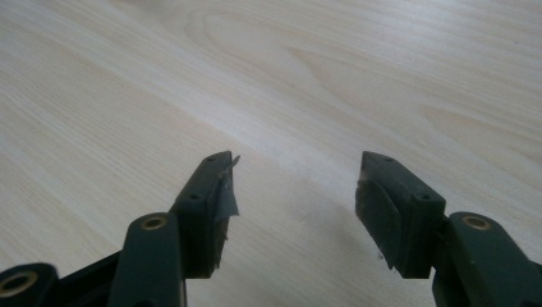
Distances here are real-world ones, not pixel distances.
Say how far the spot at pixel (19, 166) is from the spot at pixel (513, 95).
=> 28 cm
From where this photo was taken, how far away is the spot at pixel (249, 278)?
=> 13 cm
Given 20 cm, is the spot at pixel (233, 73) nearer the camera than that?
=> yes
